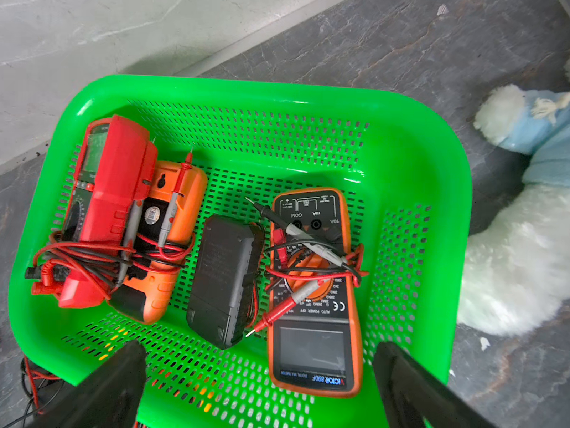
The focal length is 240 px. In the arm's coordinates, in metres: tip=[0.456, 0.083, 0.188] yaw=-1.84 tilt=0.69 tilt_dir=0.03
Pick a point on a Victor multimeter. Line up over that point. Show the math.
Victor multimeter: at (313, 296)
Spot straight below the gripper: (299, 304)
Gap right in the picture ≈ 0.012 m
Gap up in the picture ≈ 0.006 m
Picture right, in the arm's axes = (cos(yaw), sin(yaw)) = (cos(-1.84), sin(-1.84)) = (-0.266, -0.964)
Picture up, in the arm's axes = (-sin(yaw), cos(yaw)) = (0.964, -0.266)
Move = gap right × picture right + gap up × picture up = 0.012 × (-0.266, -0.964) + 0.006 × (0.964, -0.266) = (0.003, -0.013) m
Goal = tip + move = (0.456, 0.083) + (0.003, -0.013) = (0.459, 0.070) m
Distance to move = √(0.003² + (-0.013)²) = 0.013 m
Lined up already (within 0.02 m)? 0.013 < 0.02, so yes
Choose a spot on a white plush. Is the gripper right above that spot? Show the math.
White plush: at (528, 241)
Spot straight below the gripper: (299, 304)
Gap right in the picture ≈ 0.168 m
Gap up in the picture ≈ 0.048 m
Picture right, in the arm's axes = (cos(yaw), sin(yaw)) = (cos(-1.84), sin(-1.84)) = (-0.266, -0.964)
Picture up, in the arm's axes = (-sin(yaw), cos(yaw)) = (0.964, -0.266)
Move = gap right × picture right + gap up × picture up = 0.168 × (-0.266, -0.964) + 0.048 × (0.964, -0.266) = (0.002, -0.175) m
Goal = tip + move = (0.456, 0.083) + (0.002, -0.175) = (0.458, -0.092) m
Distance to move = √(0.002² + (-0.175)²) = 0.175 m
Lined up (within 0.02 m)? 0.175 ≥ 0.02, so no
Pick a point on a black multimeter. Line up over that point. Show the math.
Black multimeter: at (227, 278)
Spot straight below the gripper: (299, 304)
Gap right in the picture ≈ -0.070 m
Gap up in the picture ≈ 0.019 m
Picture right, in the arm's axes = (cos(yaw), sin(yaw)) = (cos(-1.84), sin(-1.84)) = (-0.266, -0.964)
Picture up, in the arm's axes = (-sin(yaw), cos(yaw)) = (0.964, -0.266)
Move = gap right × picture right + gap up × picture up = -0.070 × (-0.266, -0.964) + 0.019 × (0.964, -0.266) = (0.037, 0.062) m
Goal = tip + move = (0.456, 0.083) + (0.037, 0.062) = (0.493, 0.145) m
Distance to move = √(0.037² + 0.062²) = 0.072 m
Lined up already (within 0.02 m)? 0.072 ≥ 0.02, so no
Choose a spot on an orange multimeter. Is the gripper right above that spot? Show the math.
Orange multimeter: at (179, 193)
Spot straight below the gripper: (299, 304)
Gap right in the picture ≈ -0.125 m
Gap up in the picture ≈ 0.101 m
Picture right, in the arm's axes = (cos(yaw), sin(yaw)) = (cos(-1.84), sin(-1.84)) = (-0.266, -0.964)
Picture up, in the arm's axes = (-sin(yaw), cos(yaw)) = (0.964, -0.266)
Move = gap right × picture right + gap up × picture up = -0.125 × (-0.266, -0.964) + 0.101 × (0.964, -0.266) = (0.131, 0.094) m
Goal = tip + move = (0.456, 0.083) + (0.131, 0.094) = (0.587, 0.177) m
Distance to move = √(0.131² + 0.094²) = 0.161 m
Lined up (within 0.02 m)? 0.161 ≥ 0.02, so no
